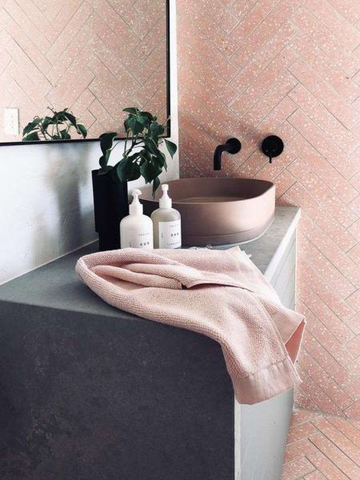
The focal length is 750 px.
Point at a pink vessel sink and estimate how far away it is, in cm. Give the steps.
Location: (218, 208)
Opposite edges: (143, 205), (274, 212)
Apparent size = sqrt((274 - 143)**2 + (212 - 205)**2) = 131 px
Actual size ~ 44.4 cm
Distance = focal length * actual size / apparent size = 750 * 44.4 / 131 = 254.2 cm
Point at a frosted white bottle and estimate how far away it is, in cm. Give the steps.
Location: (166, 223)
Opposite edges: (164, 183), (168, 248)
Apparent size = sqrt((168 - 164)**2 + (248 - 183)**2) = 65 px
Actual size ~ 20.1 cm
Distance = focal length * actual size / apparent size = 750 * 20.1 / 65 = 231.9 cm
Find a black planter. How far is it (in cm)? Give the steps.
Location: (108, 209)
Opposite edges: (108, 175), (109, 249)
Apparent size = sqrt((109 - 108)**2 + (249 - 175)**2) = 74 px
Actual size ~ 24.3 cm
Distance = focal length * actual size / apparent size = 750 * 24.3 / 74 = 246.3 cm
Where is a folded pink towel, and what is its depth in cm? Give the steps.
Location: (207, 308)
Opposite edges: (89, 254), (295, 356)
Apparent size = sqrt((295 - 89)**2 + (356 - 254)**2) = 230 px
Actual size ~ 59.2 cm
Distance = focal length * actual size / apparent size = 750 * 59.2 / 230 = 193.0 cm
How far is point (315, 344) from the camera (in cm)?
331.0
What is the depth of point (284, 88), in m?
3.105
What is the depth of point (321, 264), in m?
3.227
